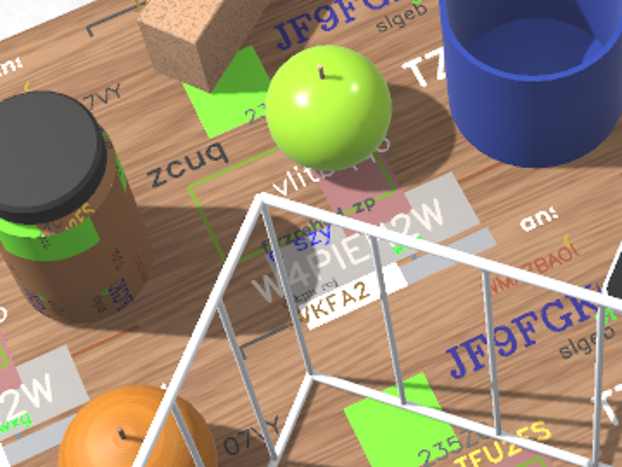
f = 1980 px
How far away does the jar at (x=57, y=206) sit from the point where this was shot? Use inches. Answer: About 34.5 in
From the camera, how far is pixel (x=73, y=170)? Use inches. Answer: About 34.7 in
what depth is pixel (x=171, y=33) at
Use inches. Answer: About 39.0 in
How far off is the jar at (x=57, y=206) from pixel (x=73, y=170)? Use inches. Answer: About 0.7 in
Looking at this photo, is pixel (x=104, y=464) or pixel (x=469, y=23) farther from where the picture was taken? Answer: Pixel (x=469, y=23)
How far back from the lens is pixel (x=543, y=448)? Use inches. Answer: About 36.0 in
For this image, determine the depth of pixel (x=476, y=435). Use inches. Answer: About 36.5 in
Range to pixel (x=444, y=410)? Use inches. Answer: About 36.8 in
